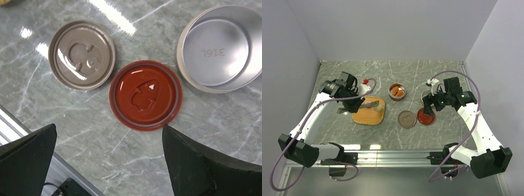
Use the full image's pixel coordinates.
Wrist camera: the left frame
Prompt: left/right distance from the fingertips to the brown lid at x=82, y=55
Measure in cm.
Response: Left 5.3 cm

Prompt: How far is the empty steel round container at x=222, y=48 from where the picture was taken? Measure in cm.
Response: ~27.9 cm

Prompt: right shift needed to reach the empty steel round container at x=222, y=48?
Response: Yes

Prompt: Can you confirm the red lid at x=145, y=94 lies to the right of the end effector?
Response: Yes

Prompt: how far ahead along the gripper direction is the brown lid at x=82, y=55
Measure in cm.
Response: ~19.1 cm

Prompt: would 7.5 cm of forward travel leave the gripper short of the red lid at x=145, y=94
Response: Yes

